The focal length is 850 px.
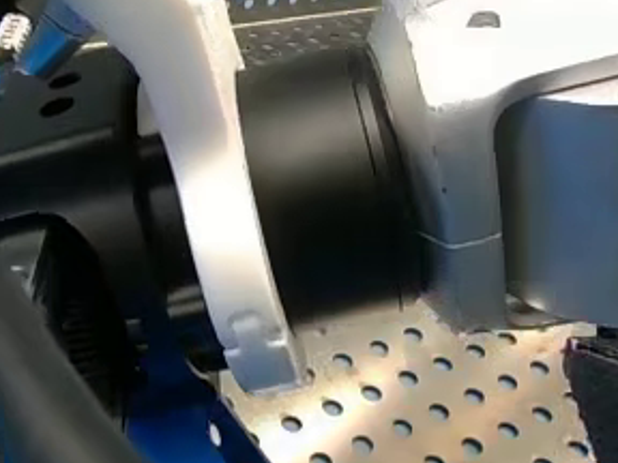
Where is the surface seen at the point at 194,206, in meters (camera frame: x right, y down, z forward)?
(-0.015, -0.003, 0.113)

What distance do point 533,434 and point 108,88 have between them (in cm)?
17.7

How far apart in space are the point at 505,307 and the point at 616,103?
3.6 centimetres

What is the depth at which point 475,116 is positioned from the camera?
0.373 feet

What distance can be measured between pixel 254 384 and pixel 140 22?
0.054 meters

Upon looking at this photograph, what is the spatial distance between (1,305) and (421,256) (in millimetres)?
81

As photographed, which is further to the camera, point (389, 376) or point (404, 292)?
point (389, 376)

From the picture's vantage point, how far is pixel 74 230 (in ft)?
0.405

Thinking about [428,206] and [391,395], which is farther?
[391,395]

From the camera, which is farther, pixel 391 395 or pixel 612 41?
pixel 391 395

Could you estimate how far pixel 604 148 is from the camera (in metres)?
0.113

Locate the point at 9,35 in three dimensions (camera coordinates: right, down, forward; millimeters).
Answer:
(-32, -21, 88)

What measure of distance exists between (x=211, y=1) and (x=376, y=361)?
17.7 cm

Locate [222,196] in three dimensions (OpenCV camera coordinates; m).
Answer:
(-0.012, -0.005, 0.113)

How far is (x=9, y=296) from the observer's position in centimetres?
6.1

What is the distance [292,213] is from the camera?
0.122 metres

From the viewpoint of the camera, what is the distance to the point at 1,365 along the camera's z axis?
0.056m

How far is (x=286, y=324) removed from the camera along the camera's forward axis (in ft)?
0.397

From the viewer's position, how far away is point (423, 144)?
117mm

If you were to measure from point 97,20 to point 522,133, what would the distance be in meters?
0.057

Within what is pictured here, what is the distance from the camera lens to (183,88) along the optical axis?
108mm
